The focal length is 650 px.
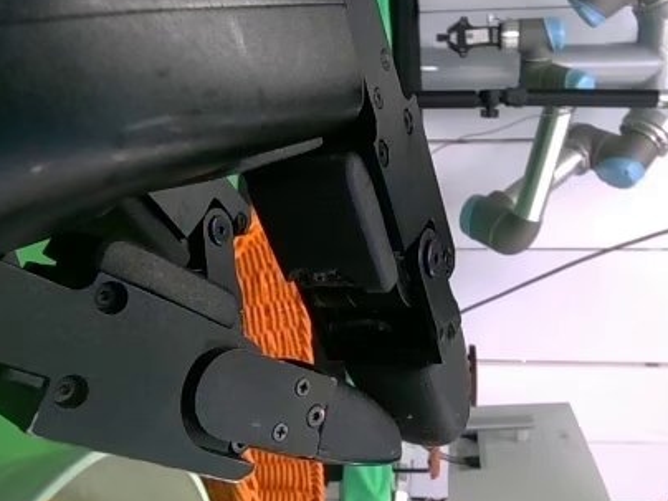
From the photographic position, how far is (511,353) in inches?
88.01

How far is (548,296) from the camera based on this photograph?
218.8 centimetres

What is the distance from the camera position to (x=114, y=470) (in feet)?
0.918

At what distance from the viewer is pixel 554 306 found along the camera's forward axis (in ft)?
7.175

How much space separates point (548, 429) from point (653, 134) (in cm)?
83.2

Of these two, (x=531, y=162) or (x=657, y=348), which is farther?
(x=657, y=348)

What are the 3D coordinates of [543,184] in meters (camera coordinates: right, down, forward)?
(0.503, -0.158, 1.532)

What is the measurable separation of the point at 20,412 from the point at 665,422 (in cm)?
254.0

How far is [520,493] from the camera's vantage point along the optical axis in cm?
138.9

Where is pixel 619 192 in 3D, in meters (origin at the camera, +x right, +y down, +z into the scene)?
(0.943, -0.192, 2.086)

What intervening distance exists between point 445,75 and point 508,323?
918 millimetres

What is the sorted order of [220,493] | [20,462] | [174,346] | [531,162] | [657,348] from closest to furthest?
[174,346] < [20,462] < [220,493] < [531,162] < [657,348]

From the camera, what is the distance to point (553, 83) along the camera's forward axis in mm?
1470

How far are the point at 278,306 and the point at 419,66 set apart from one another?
0.995m

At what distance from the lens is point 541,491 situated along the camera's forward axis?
1381 millimetres

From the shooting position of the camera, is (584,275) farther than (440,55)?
Yes

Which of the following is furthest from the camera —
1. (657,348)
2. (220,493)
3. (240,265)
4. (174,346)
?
(657,348)

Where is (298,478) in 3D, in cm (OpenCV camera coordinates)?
(-3.0, 19.2, 53.3)

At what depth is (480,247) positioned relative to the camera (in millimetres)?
2237

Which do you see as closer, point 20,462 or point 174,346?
point 174,346

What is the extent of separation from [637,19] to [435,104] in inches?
43.49

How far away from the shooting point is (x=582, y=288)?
216.8 centimetres

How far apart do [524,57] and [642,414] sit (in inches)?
57.05
